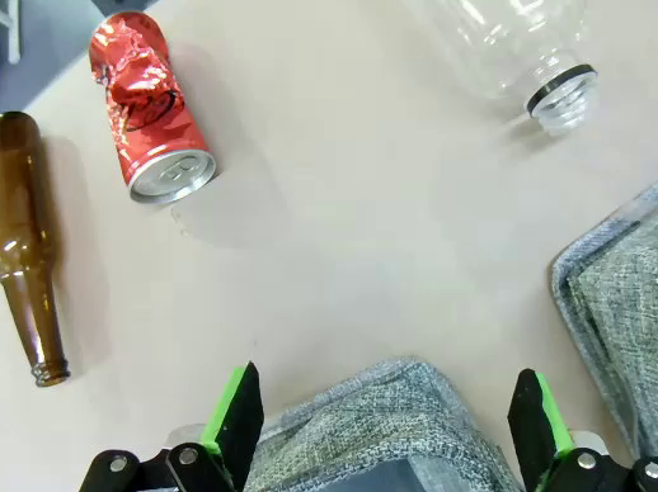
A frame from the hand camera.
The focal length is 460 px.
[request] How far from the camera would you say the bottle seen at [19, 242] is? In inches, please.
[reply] That's 10.0 inches.
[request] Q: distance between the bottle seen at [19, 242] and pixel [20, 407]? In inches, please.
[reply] It's about 5.5 inches.
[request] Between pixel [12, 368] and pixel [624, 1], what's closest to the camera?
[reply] Pretty sure it's pixel [624, 1].
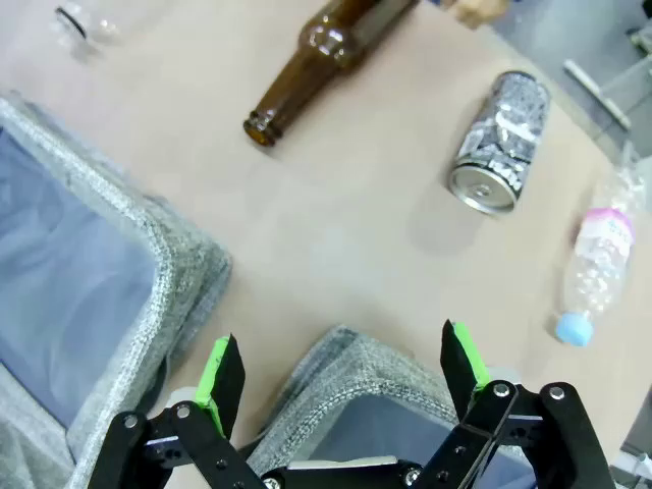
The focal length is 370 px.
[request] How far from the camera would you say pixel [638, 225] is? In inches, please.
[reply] That's 11.6 inches.
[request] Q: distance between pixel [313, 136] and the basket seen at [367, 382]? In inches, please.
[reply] It's about 7.2 inches.
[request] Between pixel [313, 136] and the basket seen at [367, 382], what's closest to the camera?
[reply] Pretty sure it's the basket seen at [367, 382].
